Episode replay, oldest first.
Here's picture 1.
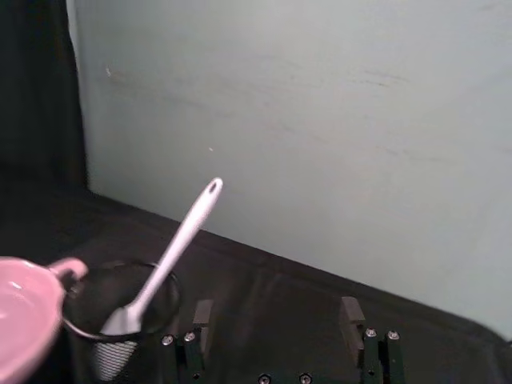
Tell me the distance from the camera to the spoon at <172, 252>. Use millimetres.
270 millimetres
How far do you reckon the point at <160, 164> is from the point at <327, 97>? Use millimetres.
489 millimetres
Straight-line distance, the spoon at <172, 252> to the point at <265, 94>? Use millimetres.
541 millimetres
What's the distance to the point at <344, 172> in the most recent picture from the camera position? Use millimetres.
729 millimetres
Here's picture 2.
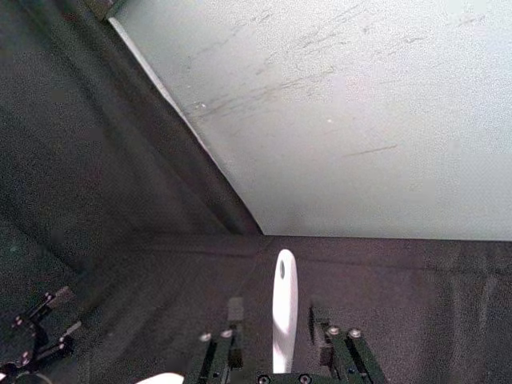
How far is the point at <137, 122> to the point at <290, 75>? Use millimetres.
458 millimetres
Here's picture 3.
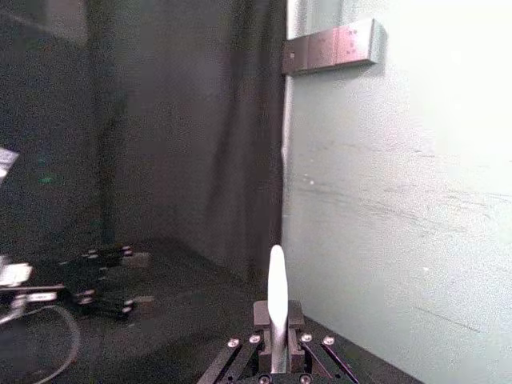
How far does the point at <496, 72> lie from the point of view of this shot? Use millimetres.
556 millimetres
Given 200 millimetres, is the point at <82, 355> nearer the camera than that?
no
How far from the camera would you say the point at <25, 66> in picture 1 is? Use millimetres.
793 millimetres
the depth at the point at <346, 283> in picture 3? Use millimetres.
812 millimetres
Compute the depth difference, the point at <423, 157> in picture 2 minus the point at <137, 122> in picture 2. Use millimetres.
-249 millimetres
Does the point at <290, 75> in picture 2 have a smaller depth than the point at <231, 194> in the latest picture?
yes
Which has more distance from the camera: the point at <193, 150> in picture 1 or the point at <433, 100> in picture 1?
the point at <193, 150> in picture 1
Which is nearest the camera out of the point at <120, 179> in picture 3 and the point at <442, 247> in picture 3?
the point at <442, 247> in picture 3
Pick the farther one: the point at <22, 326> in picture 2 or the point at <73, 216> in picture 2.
the point at <73, 216> in picture 2
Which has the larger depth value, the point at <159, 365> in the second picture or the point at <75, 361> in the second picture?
the point at <75, 361> in the second picture
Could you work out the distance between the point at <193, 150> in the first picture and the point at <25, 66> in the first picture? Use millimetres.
472 millimetres
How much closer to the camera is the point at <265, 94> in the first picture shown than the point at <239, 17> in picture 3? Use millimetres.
111 millimetres
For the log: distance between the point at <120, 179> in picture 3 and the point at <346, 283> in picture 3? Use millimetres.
635 millimetres
